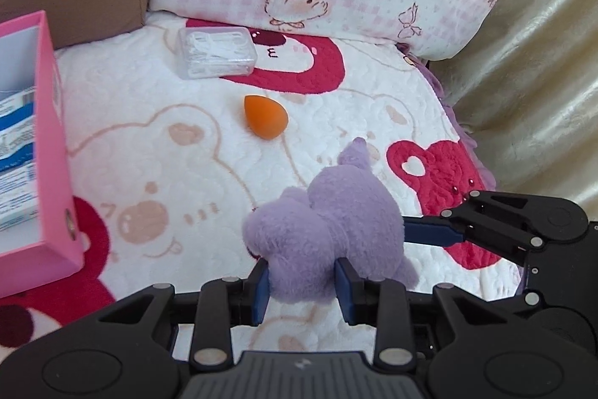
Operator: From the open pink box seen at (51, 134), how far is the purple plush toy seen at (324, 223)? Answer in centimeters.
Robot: 21.1 cm
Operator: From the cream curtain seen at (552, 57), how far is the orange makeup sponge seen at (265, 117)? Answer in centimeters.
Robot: 72.8 cm
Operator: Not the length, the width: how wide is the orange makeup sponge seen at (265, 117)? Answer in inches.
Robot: 1.8 in
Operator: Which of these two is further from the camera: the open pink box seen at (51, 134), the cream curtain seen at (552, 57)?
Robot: The cream curtain
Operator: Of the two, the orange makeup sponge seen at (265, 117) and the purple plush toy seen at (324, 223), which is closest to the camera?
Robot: The purple plush toy
